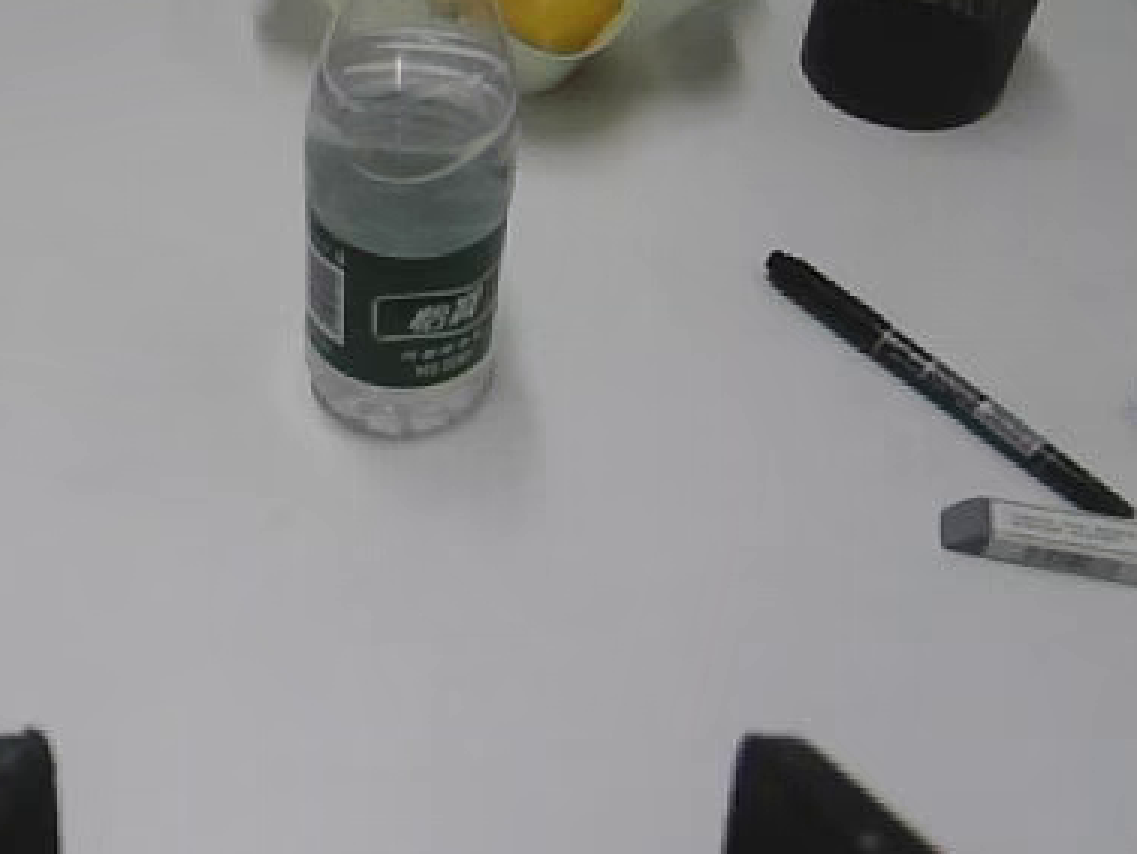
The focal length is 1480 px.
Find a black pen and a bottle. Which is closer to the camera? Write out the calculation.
Black pen: at (845, 315), depth ≈ 49.2 cm
Bottle: at (408, 119), depth ≈ 37.7 cm
Compare the depths: 37.7 < 49.2
Closer to the camera: bottle
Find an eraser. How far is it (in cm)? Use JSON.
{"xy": [1120, 550], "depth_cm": 42.6}
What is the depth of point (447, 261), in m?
0.409
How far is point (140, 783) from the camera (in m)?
0.384
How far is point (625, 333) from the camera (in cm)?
49.4
